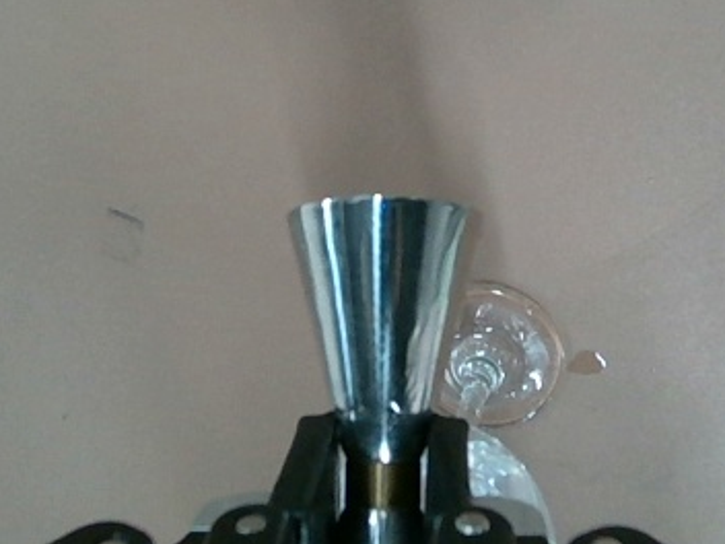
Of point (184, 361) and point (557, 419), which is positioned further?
point (184, 361)

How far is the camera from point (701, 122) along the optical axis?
0.304 m

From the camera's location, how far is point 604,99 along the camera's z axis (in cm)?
31.2

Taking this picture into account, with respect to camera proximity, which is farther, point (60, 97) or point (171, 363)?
point (171, 363)

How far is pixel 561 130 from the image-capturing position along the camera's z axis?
321 mm

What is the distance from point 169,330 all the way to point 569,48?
23.4 centimetres

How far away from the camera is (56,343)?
0.428 m

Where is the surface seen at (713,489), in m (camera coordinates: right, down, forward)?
(0.157, 0.097, 0.353)

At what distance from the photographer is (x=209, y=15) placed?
0.348 metres

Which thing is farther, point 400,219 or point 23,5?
point 23,5

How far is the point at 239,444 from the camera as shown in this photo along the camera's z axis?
41.6 cm

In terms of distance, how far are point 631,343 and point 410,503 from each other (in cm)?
22.1

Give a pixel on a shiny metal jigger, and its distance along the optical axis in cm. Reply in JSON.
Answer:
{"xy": [382, 320], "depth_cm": 14.7}

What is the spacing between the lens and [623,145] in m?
0.316

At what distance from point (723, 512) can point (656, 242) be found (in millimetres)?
130

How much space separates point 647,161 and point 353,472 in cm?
21.7

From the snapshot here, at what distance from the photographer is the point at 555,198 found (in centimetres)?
33.1

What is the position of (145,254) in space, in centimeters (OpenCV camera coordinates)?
(-10.4, -0.9, 39.6)
